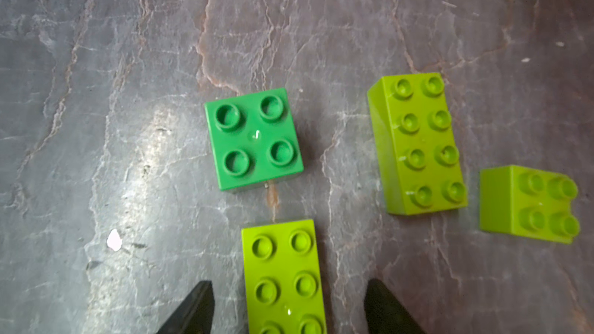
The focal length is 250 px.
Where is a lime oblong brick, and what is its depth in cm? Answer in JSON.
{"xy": [526, 197], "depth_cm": 12.1}
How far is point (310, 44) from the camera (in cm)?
14.4
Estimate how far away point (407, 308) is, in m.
0.126
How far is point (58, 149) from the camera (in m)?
0.122
